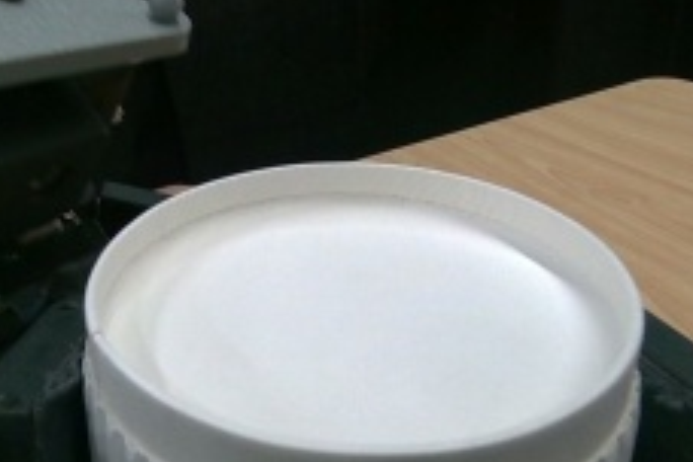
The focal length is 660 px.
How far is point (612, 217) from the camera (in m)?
0.380
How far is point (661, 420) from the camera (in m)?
0.073
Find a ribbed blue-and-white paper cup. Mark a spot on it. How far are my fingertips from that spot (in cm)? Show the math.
Where the fingertips would meet: pixel (333, 329), depth ≈ 11.2 cm
Ribbed blue-and-white paper cup: pixel (366, 323), depth ≈ 7.3 cm
Forward = object depth - fingertip depth = 7.3 - 11.2 = -3.9 cm
Right of the fingertips ≈ 0.1 cm
Down from the fingertips ≈ -0.3 cm
Straight-line distance = √(forward² + right² + down²) = √((-3.9)² + 0.1² + (-0.3)²) = 3.9 cm
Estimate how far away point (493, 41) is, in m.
1.302
